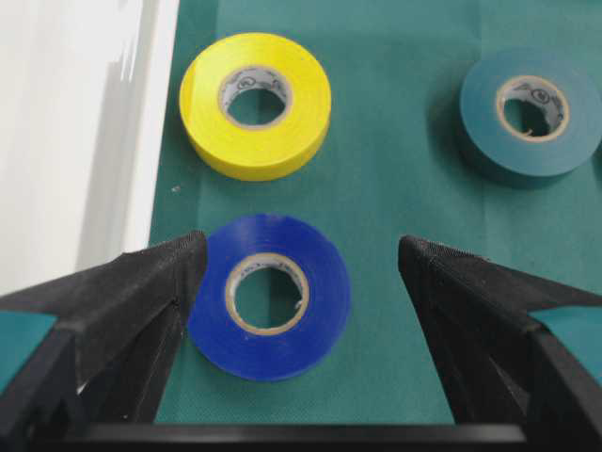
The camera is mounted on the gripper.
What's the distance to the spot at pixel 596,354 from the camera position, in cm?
about 7.9 centimeters
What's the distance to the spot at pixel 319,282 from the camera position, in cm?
about 26.6 centimeters
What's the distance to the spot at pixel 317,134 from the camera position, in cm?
about 28.7 centimeters
